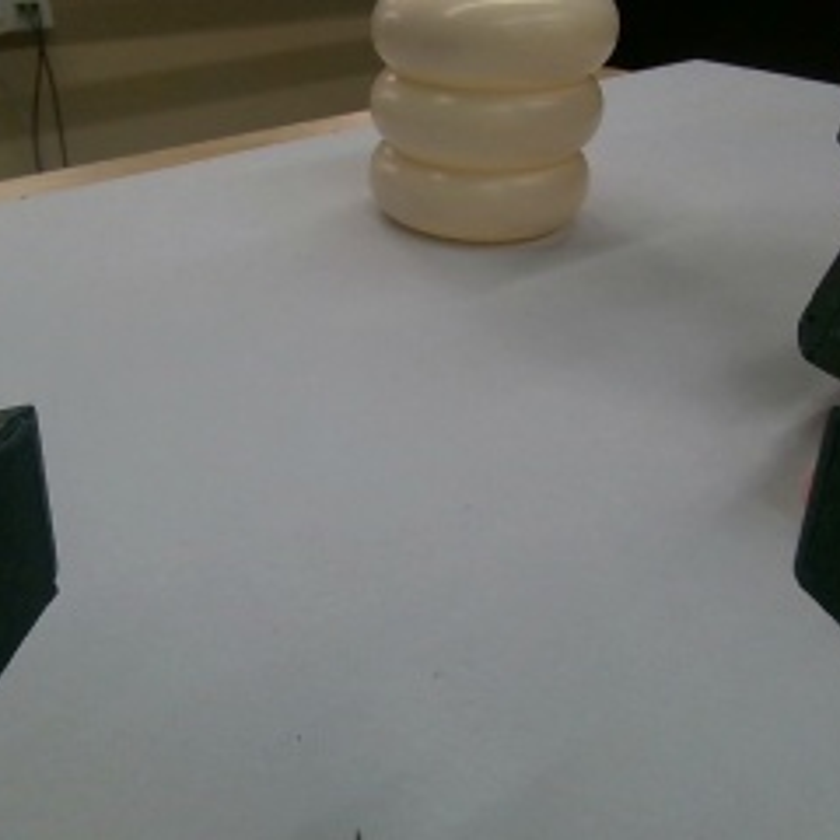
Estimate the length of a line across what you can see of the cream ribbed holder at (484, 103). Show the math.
Physical size: about 9.3 cm
Edges: (376, 120), (596, 120)
Apparent size = 596 - 376 = 220 px
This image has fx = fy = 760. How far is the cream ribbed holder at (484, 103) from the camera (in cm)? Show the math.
Depth = focal length * physical size / apparent size = 760 * 9.3 / 220 = 32.1 cm
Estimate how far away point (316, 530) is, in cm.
19.7
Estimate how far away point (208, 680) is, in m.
0.160
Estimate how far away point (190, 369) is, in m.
0.260
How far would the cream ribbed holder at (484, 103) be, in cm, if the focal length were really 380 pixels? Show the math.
Depth = focal length * physical size / apparent size = 380 * 9.3 / 220 = 16.1 cm
